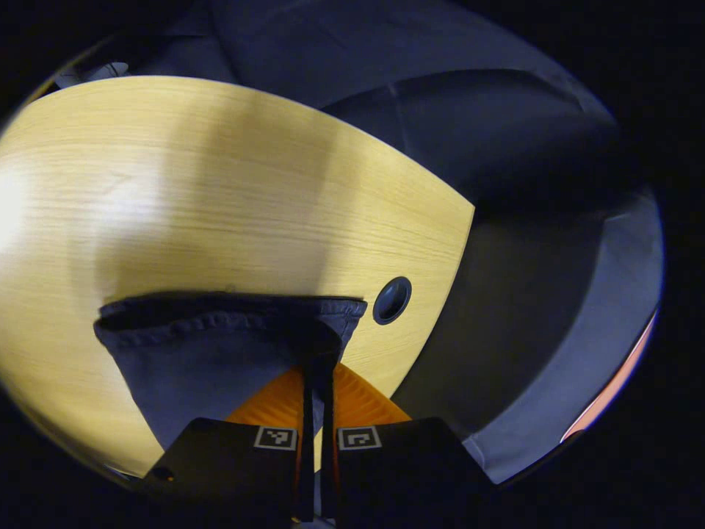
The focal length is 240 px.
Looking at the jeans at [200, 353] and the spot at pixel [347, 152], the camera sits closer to the jeans at [200, 353].
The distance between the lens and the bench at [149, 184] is 8.9 centimeters.
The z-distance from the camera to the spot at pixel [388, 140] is 40.8 centimeters.
